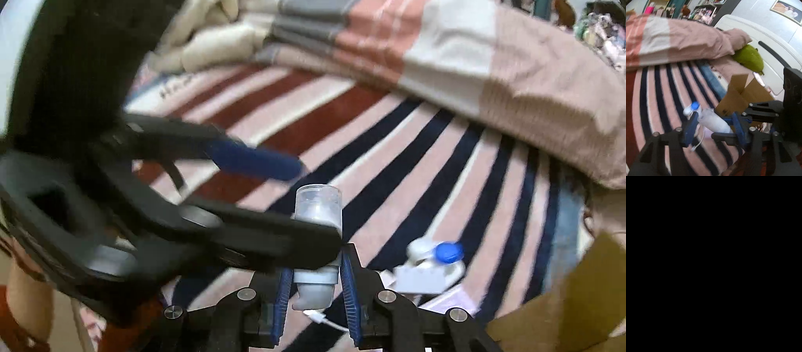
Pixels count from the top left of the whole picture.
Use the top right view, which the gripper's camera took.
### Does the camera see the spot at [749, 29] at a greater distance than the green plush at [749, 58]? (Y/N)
Y.

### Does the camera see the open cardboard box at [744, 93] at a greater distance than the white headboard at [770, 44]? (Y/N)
N.

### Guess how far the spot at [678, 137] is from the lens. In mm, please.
Roughly 65 millimetres.

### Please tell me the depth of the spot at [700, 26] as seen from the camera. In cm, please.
Roughly 45.1 centimetres.

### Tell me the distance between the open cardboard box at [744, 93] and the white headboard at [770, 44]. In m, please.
Roughly 0.705 metres.

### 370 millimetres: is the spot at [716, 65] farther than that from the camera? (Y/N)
Y.

